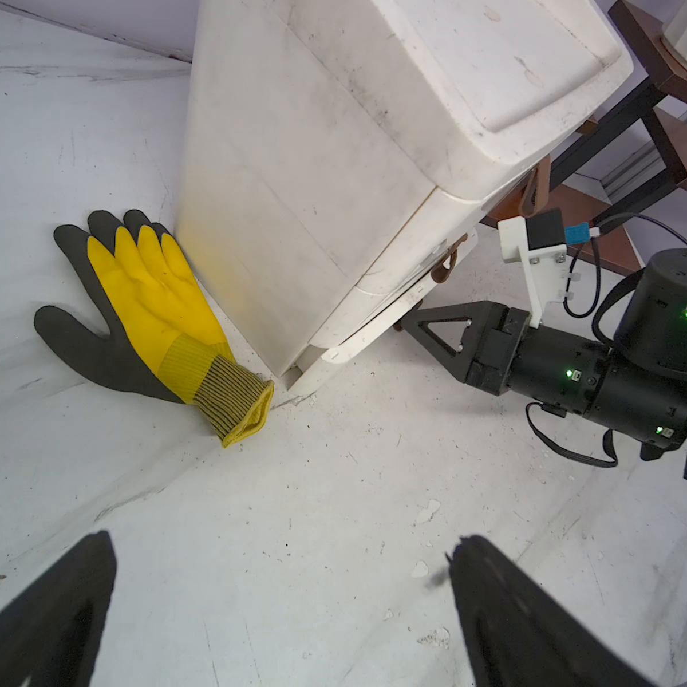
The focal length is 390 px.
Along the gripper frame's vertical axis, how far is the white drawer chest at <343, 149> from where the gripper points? Move 3.1 inches up.
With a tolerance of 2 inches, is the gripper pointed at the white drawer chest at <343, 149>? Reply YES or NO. NO
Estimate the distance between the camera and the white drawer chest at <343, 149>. I'd say 7.7 inches.
